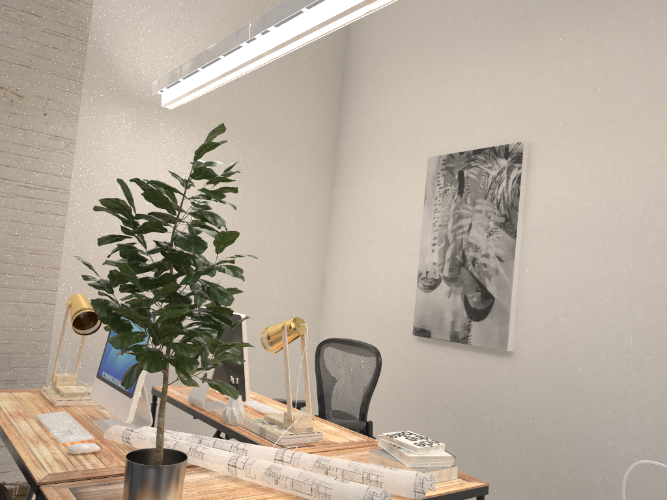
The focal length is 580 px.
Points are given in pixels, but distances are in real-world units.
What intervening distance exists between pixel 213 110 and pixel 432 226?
1.73 meters

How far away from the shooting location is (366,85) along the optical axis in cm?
452

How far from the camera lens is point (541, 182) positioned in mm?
3202

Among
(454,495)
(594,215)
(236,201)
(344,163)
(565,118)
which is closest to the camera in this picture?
(454,495)

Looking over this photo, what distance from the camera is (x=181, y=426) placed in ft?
13.0

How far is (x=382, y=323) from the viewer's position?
4085 millimetres

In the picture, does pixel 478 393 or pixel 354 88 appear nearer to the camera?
pixel 478 393

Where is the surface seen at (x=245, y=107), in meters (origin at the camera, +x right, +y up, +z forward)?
(-0.64, 1.10, 4.22)

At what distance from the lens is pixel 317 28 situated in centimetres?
226

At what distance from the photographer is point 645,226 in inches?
108

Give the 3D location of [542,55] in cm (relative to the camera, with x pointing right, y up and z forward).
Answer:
(119, 116, 329)

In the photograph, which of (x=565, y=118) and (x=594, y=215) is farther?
(x=565, y=118)

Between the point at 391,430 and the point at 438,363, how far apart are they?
623 millimetres

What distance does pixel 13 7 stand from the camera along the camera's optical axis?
10.8 ft

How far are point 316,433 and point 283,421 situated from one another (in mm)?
166

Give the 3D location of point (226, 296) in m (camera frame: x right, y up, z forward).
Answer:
(-0.28, -0.10, 1.52)

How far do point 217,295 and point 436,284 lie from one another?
237cm

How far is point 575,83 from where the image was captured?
3106 millimetres

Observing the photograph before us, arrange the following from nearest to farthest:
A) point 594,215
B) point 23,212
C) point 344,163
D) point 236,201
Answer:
1. point 594,215
2. point 23,212
3. point 236,201
4. point 344,163

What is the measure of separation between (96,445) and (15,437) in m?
0.33

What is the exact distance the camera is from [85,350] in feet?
11.7

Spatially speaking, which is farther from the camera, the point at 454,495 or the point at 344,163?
the point at 344,163

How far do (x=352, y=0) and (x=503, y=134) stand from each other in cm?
167
